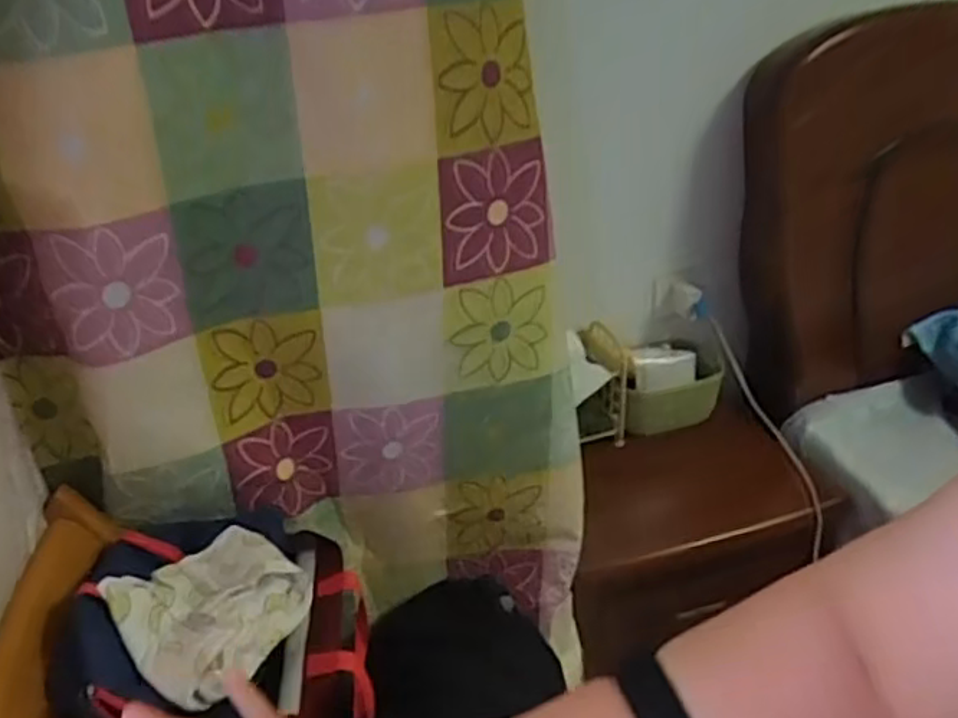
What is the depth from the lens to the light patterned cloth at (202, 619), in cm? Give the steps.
Edges: (131, 659), (310, 565)
Physical size across the line of sight: about 18.4 cm
Apparent size = sqrt((310 - 131)^2 + (659 - 565)^2) = 202 px
Focal length: about 810 px
Distance from the camera = focal length * physical size / apparent size = 810 * 18.4 / 202 = 73.8 cm
